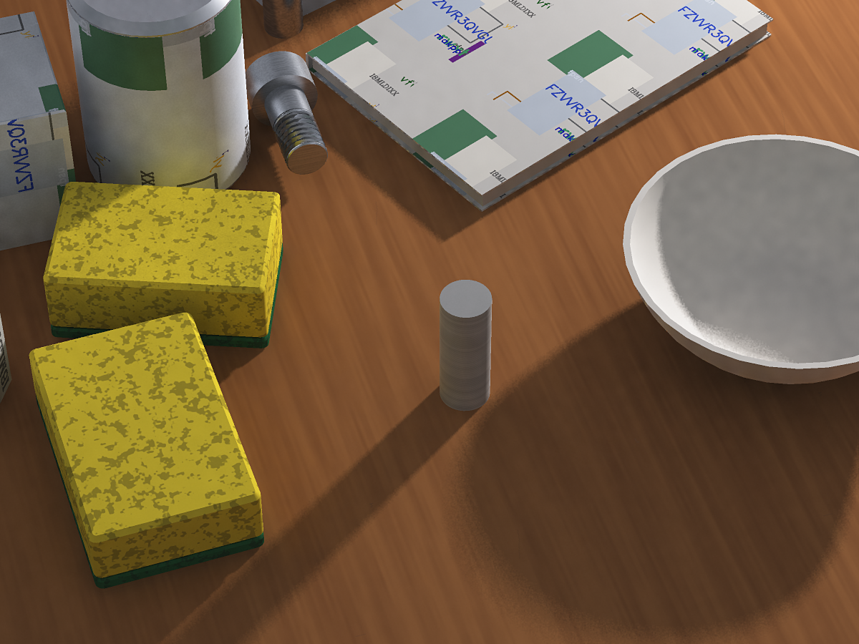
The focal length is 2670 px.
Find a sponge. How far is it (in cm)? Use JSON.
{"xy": [146, 450], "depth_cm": 105.7}
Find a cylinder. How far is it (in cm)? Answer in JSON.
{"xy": [465, 344], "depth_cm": 108.3}
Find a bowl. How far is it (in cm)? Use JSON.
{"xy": [754, 255], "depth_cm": 116.8}
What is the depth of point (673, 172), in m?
1.152
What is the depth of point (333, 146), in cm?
122.2
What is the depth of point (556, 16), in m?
1.267
